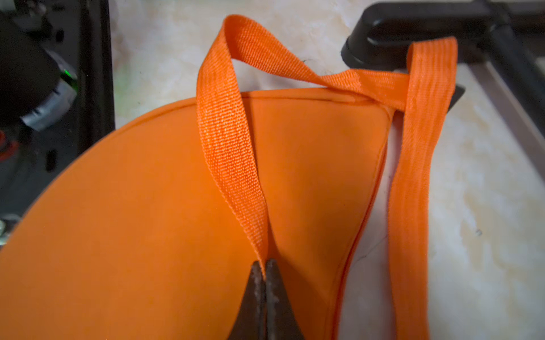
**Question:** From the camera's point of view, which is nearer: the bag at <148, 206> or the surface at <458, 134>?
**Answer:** the bag at <148, 206>

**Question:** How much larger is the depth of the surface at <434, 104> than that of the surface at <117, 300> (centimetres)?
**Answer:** 4.8 centimetres

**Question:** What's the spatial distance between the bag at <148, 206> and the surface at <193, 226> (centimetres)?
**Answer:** 2.6 centimetres

